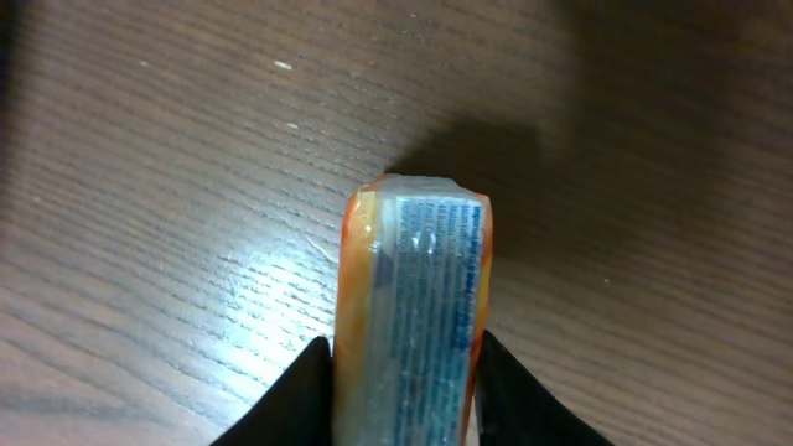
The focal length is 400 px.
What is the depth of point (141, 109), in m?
0.124
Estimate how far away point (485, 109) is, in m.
0.118
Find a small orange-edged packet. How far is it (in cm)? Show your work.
Position in the image: (416, 229)
Edge pixels: (337, 308), (484, 318)
Size in pixels = sqrt((484 - 337)^2 + (318 - 308)^2) = 147 px
Physical size: about 2.8 cm
Depth = focal length * physical size / size in pixels = 400 * 2.8 / 147 = 7.6 cm
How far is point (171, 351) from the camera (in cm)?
13.6
